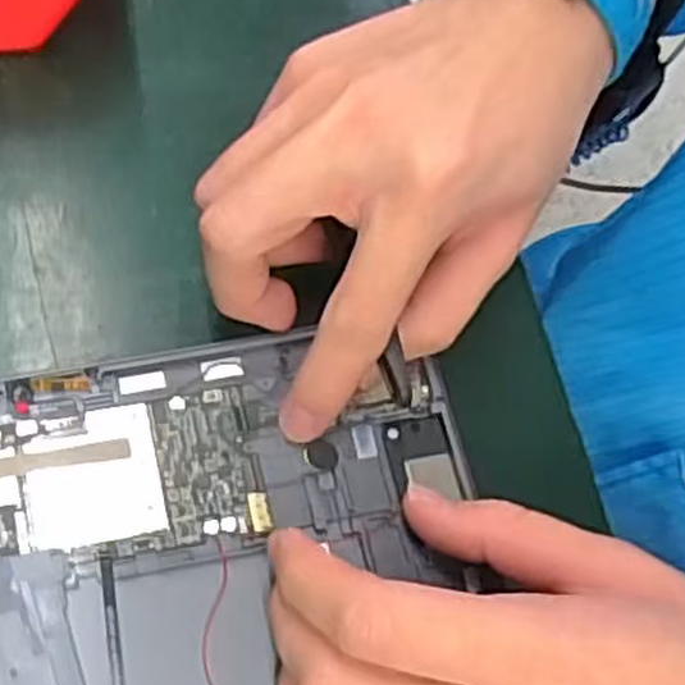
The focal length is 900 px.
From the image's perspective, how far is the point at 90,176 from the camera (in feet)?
1.047

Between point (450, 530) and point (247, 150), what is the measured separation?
119 millimetres

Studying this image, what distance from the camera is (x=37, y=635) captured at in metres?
0.237

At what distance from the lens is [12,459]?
0.825 ft

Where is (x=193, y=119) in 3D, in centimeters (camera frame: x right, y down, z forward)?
(-5.7, -8.4, 33.7)

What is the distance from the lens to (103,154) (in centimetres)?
32.4

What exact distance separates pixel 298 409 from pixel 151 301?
77 mm

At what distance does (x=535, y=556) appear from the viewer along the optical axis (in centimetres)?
24.9

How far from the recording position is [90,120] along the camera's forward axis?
1.087ft

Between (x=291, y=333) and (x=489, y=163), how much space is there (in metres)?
0.077

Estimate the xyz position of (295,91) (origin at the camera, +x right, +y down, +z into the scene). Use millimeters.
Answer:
(-15, -71, 260)

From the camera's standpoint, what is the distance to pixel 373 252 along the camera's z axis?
9.57 inches

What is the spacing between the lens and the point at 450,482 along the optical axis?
280 mm

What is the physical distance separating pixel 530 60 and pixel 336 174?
65 millimetres

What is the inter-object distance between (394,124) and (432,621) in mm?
123

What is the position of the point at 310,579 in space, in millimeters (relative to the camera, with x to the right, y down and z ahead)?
(-9, 57, 217)

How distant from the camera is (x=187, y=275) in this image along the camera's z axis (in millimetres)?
316
